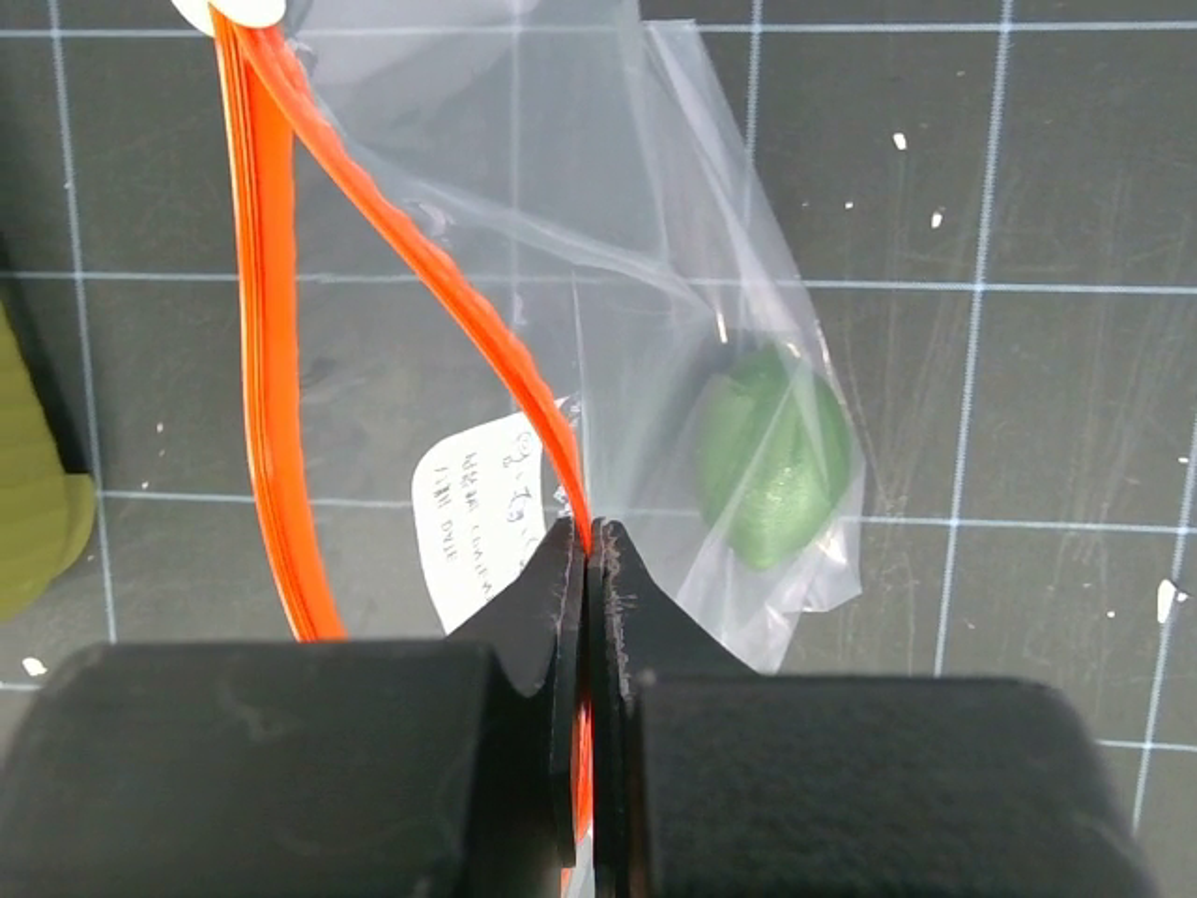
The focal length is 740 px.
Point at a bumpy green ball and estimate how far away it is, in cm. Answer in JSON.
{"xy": [775, 434], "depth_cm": 34.0}
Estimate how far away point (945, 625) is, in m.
0.350
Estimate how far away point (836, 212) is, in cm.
32.2
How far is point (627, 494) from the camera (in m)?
0.349
